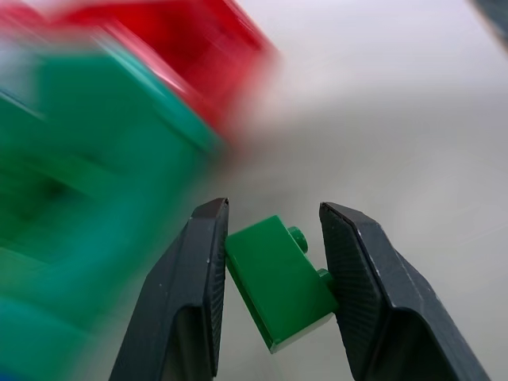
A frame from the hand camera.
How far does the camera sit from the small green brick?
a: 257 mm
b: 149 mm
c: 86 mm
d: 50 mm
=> c
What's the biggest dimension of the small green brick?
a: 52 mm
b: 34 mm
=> b
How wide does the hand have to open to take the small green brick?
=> 22 mm
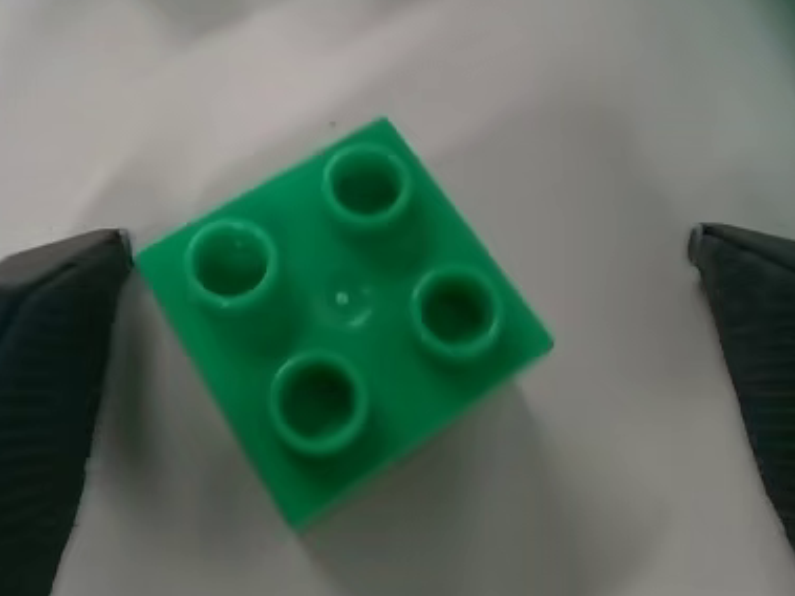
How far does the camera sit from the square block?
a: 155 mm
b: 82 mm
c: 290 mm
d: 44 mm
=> b
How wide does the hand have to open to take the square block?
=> 31 mm
